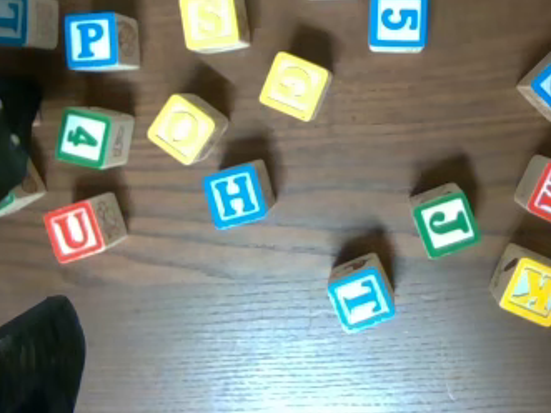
1. For my lab report, what is the width of the yellow cube at <298, 80>?
About 3.2cm.
2. What's the depth to the yellow cube at <298, 80>?
29.4cm or so.
